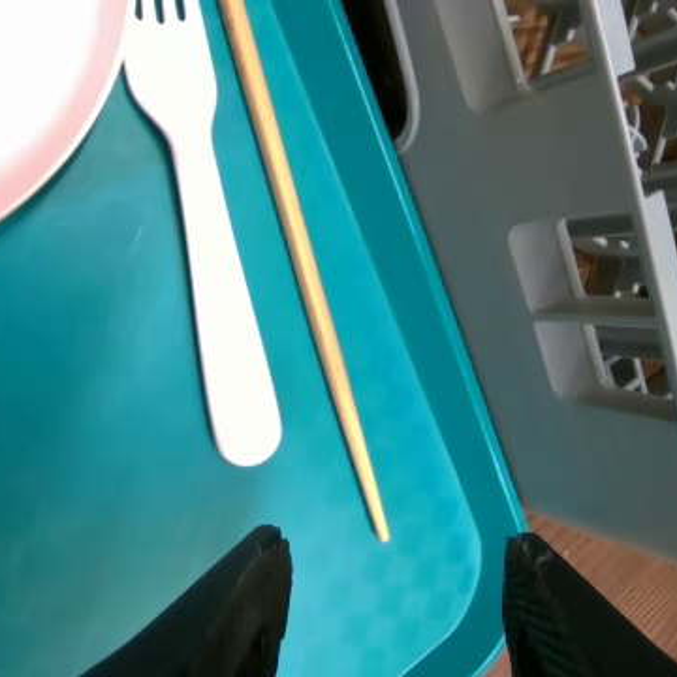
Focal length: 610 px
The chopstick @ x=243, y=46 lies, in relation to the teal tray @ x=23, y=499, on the right side of it in the image.
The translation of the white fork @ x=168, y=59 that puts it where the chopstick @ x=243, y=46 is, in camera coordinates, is 0.019 meters to the right, 0.009 meters up and 0.012 meters forward.
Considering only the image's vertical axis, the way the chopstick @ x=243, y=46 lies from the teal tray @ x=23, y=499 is up.
